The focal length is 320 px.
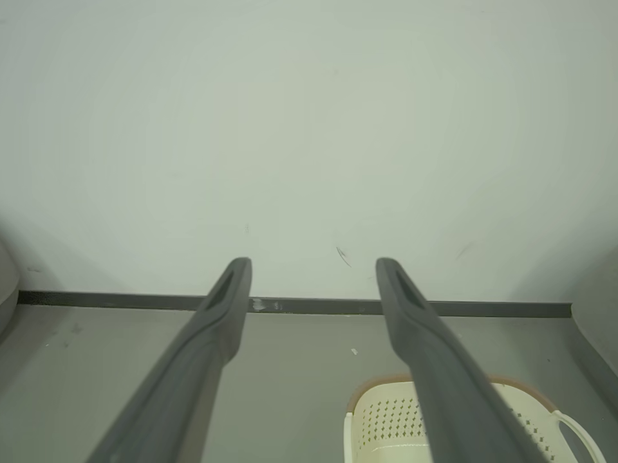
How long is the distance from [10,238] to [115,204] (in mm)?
305

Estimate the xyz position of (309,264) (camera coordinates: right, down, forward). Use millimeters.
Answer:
(5, 72, 690)

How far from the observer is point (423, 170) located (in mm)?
556

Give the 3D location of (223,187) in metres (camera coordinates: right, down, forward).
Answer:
(-0.161, -0.084, 0.607)

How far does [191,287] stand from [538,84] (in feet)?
2.580

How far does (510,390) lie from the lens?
42.5 cm

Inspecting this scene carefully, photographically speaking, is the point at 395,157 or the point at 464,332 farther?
the point at 464,332

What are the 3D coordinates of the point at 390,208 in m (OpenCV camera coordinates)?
(0.159, -0.044, 0.603)

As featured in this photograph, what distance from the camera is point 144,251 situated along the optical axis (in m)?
0.705

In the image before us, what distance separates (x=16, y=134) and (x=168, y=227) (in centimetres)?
32.5

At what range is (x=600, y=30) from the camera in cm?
41.2

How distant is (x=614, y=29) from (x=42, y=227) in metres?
1.112

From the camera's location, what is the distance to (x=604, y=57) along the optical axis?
0.430 m

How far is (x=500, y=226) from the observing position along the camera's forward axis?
0.604 metres

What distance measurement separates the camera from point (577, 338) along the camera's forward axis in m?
0.579

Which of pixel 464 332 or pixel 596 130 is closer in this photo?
pixel 596 130

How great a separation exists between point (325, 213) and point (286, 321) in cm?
27.9

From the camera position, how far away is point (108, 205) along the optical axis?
0.648 meters

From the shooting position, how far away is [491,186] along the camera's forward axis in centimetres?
56.1

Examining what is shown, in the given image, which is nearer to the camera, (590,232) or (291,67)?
(291,67)

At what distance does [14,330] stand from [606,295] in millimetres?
1194
